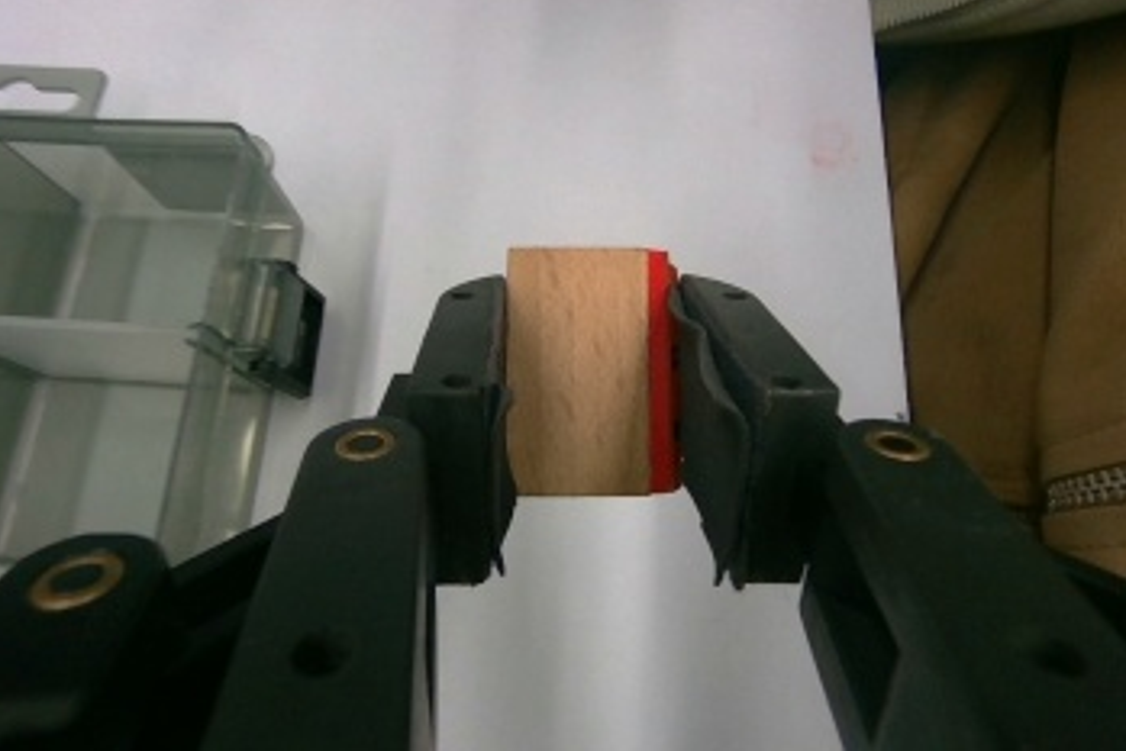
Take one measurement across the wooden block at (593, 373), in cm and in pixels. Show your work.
Actual size ~ 3.1 cm
Edge pixels: (593, 249), (593, 494)
Apparent size = 494 - 249 = 245 px
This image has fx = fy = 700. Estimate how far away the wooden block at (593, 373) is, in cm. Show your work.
Distance from the camera = focal length * actual size / apparent size = 700 * 3.1 / 245 = 8.9 cm
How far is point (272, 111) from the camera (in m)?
0.205
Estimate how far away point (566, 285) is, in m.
0.091
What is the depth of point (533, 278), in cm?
9.1
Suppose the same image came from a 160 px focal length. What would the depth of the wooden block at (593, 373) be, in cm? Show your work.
Distance from the camera = focal length * actual size / apparent size = 160 * 3.1 / 245 = 2.0 cm
